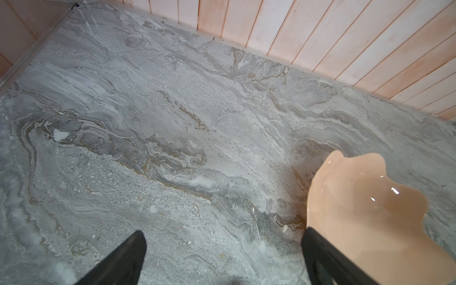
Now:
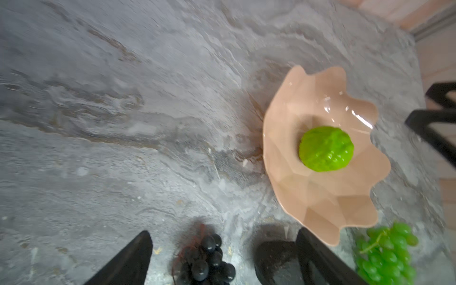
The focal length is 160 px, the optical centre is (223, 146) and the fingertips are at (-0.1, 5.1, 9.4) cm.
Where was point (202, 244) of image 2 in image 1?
out of view
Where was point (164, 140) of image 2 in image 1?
[217, 194]
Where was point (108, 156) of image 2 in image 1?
[173, 199]
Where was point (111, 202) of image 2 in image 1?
[168, 241]
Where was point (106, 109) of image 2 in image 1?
[180, 163]
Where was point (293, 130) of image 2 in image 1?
[333, 205]
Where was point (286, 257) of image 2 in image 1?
out of view
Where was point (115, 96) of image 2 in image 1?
[188, 153]
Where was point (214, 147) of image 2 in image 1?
[257, 207]
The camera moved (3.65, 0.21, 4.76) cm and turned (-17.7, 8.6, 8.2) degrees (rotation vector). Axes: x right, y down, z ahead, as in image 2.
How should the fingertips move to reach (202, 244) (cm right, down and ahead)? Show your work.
In image 1: out of view, so can't triangulate
Estimated depth ~ 19.9 cm
Right of the camera ~ -2.6 cm
Down from the camera ~ 11.3 cm
Offset = (right, down, depth) - fingertips = (-2.6, 11.3, 19.9) - (-0.1, 5.1, 9.4) = (-2.5, 6.2, 10.5) cm
Would closing now pinch that exact spot? no
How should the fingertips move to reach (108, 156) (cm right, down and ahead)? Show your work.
In image 1: (173, 199)
Lens distortion: small
Without the rotation = (173, 199) rotated by (17.7, -8.6, -8.2) degrees = (154, 157)
Disparity in x = 154 - 108 = 46 px
Pixels from centre = 154 - 223 = -69 px
Depth = (focal length * move right - pixels from centre * move ahead) / disparity = (160 * 3.65 - (-69) * 4.76) / 46 = (584 - (-328.44)) / 46 = 912.44 / 46 = 19.8 cm
Right of the camera ~ -14.3 cm
Down from the camera ~ 1.1 cm
Offset = (right, down, depth) - fingertips = (-14.3, 1.1, 19.8) - (-0.1, 5.1, 9.4) = (-14.2, -4.0, 10.4) cm
Would closing now pinch that exact spot? no
